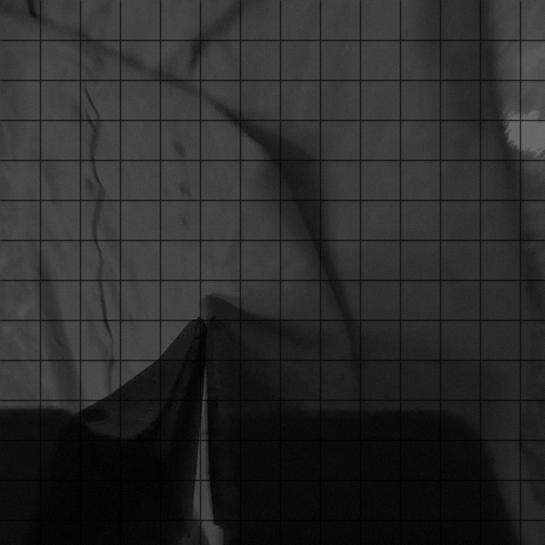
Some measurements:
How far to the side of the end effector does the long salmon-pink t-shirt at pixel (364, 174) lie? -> Roughly 4.4 centimeters right for the long salmon-pink t-shirt at pixel (364, 174).
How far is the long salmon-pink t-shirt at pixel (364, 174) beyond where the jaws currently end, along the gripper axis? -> 1.9 centimeters or so.
